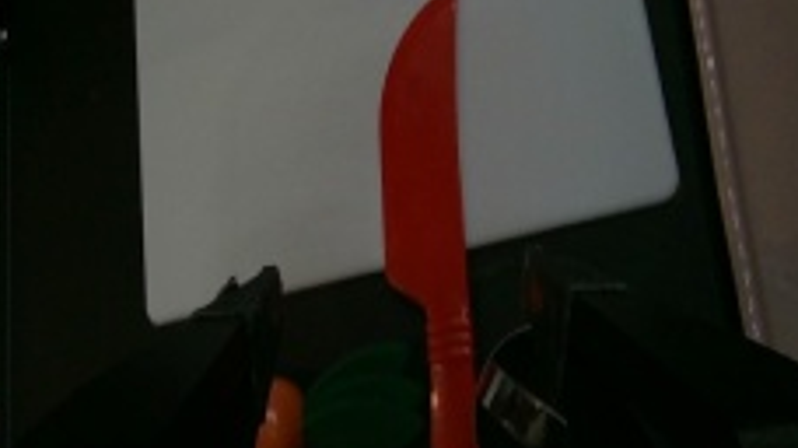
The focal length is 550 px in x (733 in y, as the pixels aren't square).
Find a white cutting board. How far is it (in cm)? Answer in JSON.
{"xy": [267, 47], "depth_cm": 29.4}
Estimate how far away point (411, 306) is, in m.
0.26
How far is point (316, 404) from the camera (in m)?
0.26
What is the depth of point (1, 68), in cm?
34.9
